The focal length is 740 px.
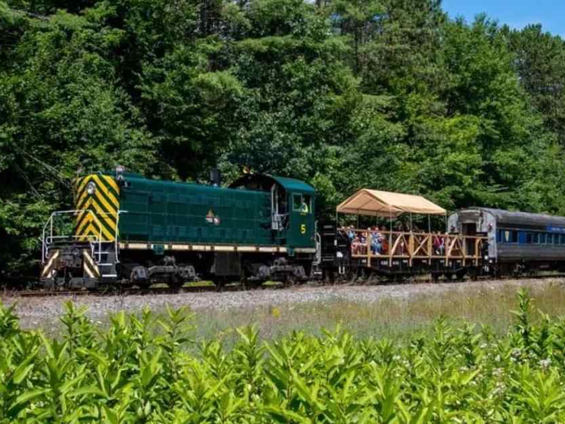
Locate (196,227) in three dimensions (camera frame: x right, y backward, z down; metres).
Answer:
(-2.62, -22.75, 0.46)

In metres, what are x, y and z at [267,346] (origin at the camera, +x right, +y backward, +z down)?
(-0.07, -3.66, 0.66)

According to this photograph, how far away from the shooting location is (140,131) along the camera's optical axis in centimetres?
2863

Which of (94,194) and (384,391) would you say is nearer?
(384,391)

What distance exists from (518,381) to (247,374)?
150 cm

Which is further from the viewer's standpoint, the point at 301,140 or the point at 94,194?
the point at 301,140

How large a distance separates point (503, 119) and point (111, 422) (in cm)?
5154

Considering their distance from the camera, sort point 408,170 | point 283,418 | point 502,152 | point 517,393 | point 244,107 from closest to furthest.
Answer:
1. point 283,418
2. point 517,393
3. point 244,107
4. point 408,170
5. point 502,152

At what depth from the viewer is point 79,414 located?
303cm

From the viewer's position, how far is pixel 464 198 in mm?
46561

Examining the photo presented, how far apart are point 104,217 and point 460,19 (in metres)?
41.7

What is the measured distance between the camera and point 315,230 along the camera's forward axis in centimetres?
2673

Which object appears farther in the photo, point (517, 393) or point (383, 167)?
point (383, 167)

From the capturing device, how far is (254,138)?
3268 cm

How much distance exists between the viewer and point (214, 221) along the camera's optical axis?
918 inches

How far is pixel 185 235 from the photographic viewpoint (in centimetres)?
2234

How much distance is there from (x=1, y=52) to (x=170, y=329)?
74.8 feet

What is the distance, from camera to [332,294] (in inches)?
761

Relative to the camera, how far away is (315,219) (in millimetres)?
26698

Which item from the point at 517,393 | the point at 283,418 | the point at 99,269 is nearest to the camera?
the point at 283,418

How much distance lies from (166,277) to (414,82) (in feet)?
99.6

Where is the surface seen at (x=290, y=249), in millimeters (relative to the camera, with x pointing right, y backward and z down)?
(284, -25567, 1291)

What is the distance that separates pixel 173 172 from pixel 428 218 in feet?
36.2
